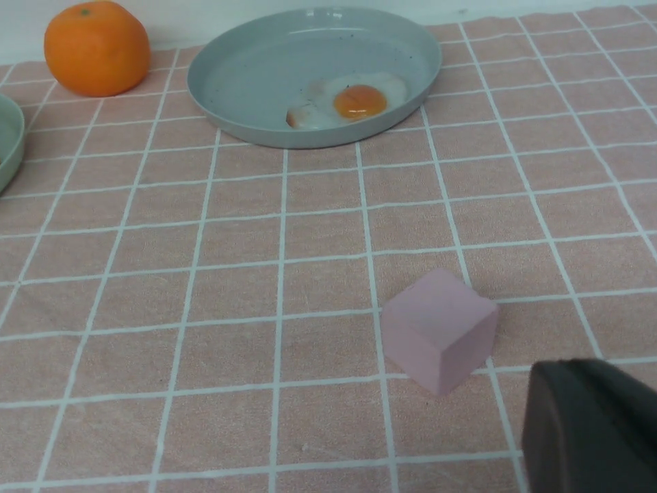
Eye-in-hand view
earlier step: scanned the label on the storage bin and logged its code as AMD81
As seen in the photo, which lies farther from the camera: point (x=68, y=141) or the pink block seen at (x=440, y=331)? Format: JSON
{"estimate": "point (x=68, y=141)"}
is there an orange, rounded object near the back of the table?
yes, at the back left
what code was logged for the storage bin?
the storage bin's code was logged as AMD81.
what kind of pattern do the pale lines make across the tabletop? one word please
grid
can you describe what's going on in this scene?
a brown surface with pale crossing lines has a pink block sitting on it toward the right. behind it is a grey-blue dish holding what looks like a fried egg, with a round orange item to its left and part of another dish at the left edge. a dark piece, probably part of the gripper, pokes in at the bottom right.
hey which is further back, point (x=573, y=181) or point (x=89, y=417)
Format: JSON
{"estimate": "point (x=573, y=181)"}
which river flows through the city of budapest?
the danube flows through budapest.
